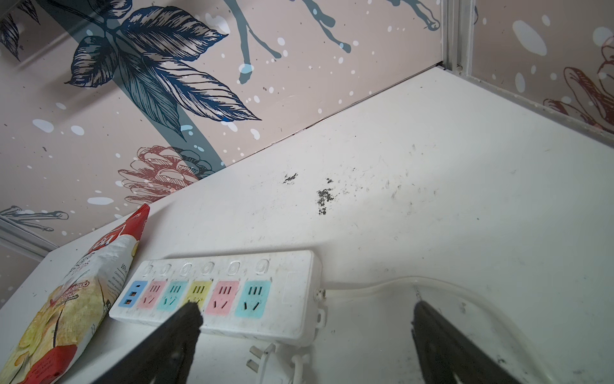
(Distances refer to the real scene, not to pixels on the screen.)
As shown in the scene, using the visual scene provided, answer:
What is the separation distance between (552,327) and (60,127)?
2.676ft

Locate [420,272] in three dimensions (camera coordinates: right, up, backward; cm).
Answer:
(10.8, -7.4, -20.3)

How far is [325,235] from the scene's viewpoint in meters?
0.274

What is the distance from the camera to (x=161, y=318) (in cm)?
25.3

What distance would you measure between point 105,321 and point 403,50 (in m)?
0.700

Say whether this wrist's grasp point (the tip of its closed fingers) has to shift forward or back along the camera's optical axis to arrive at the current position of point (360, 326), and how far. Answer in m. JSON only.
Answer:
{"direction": "forward", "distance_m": 0.099}

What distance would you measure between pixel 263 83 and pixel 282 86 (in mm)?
42

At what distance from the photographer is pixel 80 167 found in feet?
1.758

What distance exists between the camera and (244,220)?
36.0cm

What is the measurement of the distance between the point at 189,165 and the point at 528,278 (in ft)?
2.067

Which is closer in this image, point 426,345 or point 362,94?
point 426,345

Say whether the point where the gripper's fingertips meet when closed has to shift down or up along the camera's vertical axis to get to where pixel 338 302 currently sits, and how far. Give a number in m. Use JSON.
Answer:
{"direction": "down", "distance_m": 0.056}

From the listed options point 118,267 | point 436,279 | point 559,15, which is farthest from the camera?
point 118,267

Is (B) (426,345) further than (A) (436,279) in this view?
No

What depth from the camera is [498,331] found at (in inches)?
6.17

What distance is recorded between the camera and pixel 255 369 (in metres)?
0.204

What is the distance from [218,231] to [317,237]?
0.189m

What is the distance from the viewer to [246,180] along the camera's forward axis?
0.443 m

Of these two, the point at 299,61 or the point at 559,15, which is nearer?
the point at 559,15

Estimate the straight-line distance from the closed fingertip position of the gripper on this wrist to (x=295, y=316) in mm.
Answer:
112

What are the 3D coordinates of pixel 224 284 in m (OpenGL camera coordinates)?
(-0.094, -0.103, -0.248)

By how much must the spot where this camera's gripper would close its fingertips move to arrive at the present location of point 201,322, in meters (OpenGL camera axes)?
(-0.047, -0.008, -0.006)

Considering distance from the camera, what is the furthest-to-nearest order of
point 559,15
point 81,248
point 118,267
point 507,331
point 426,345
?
1. point 81,248
2. point 118,267
3. point 559,15
4. point 507,331
5. point 426,345

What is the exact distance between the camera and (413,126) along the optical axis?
1.122ft

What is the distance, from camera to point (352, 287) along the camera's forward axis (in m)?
0.219

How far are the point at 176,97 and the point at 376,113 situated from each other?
16.68 inches

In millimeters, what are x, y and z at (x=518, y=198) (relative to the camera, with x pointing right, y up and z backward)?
(207, -9, -210)
